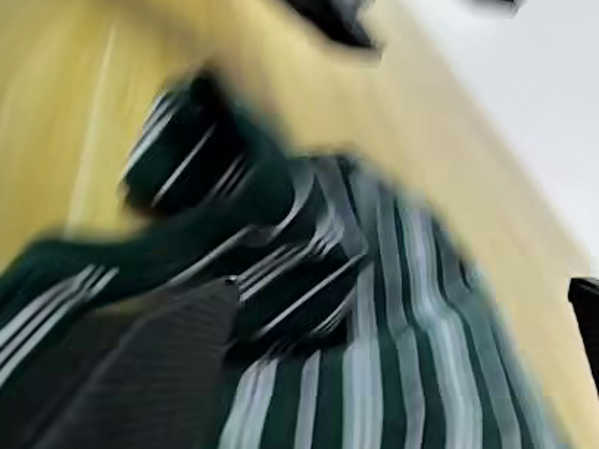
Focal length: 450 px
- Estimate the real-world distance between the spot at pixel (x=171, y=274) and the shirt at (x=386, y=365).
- 4.6 inches.
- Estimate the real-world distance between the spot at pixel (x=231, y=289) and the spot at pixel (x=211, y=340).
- 0.5 inches.
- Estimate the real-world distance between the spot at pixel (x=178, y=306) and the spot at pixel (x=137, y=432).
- 0.8 inches.
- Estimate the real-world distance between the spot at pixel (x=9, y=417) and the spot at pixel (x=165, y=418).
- 0.9 inches.
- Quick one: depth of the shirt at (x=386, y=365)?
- 9.1 inches.
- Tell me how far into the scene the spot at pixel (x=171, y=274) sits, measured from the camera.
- 8.3 inches.
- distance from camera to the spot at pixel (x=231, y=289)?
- 4.0 inches.
